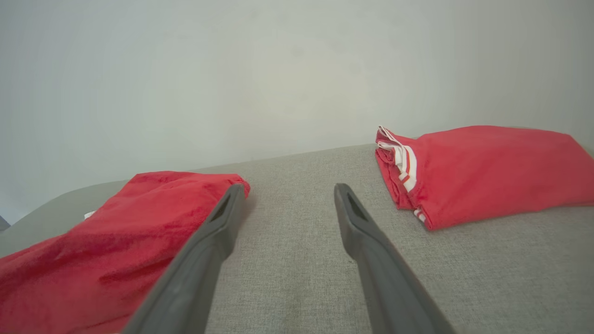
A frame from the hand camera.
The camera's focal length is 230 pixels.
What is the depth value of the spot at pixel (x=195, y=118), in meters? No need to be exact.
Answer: 0.55 meters
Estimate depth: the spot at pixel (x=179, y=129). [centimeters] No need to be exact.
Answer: 57 centimeters
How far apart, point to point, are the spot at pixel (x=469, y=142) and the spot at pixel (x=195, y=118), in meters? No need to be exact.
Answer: 0.54 meters
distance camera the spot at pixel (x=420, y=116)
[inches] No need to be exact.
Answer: 19 inches
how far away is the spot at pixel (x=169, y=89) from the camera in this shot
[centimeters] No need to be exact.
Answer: 52 centimeters
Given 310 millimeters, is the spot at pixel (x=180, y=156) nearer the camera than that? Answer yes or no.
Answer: no
